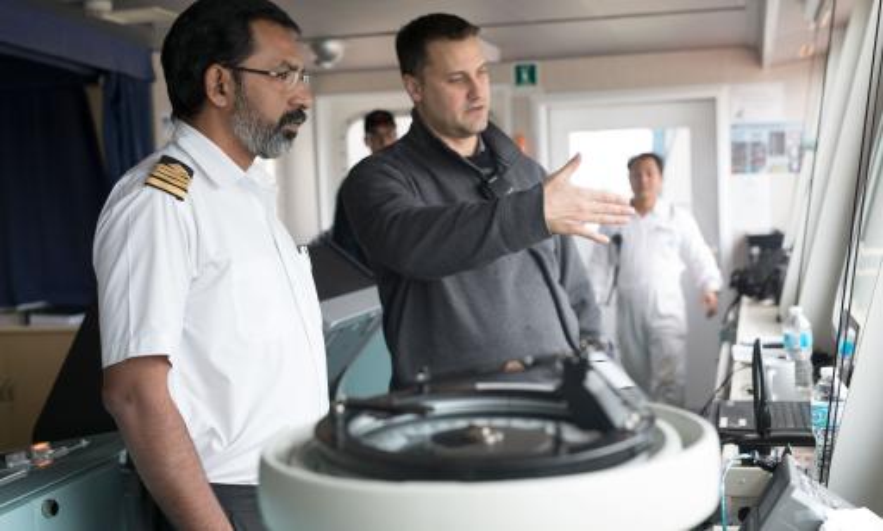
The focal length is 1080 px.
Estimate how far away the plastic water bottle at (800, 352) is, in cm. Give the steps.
Edge pixels: (795, 305), (803, 397)
True span ≈ 28.4 cm
Span in pixels = √((803 - 795)² + (397 - 305)²) = 92 px
Distance = focal length · true span / span in pixels = 1080 · 28.4 / 92 = 333.4 cm
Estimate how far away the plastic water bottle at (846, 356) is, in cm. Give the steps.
Edge pixels: (850, 326), (842, 383)
True span ≈ 14.2 cm
Span in pixels = √((850 - 842)² + (383 - 326)²) = 58 px
Distance = focal length · true span / span in pixels = 1080 · 14.2 / 58 = 264.4 cm
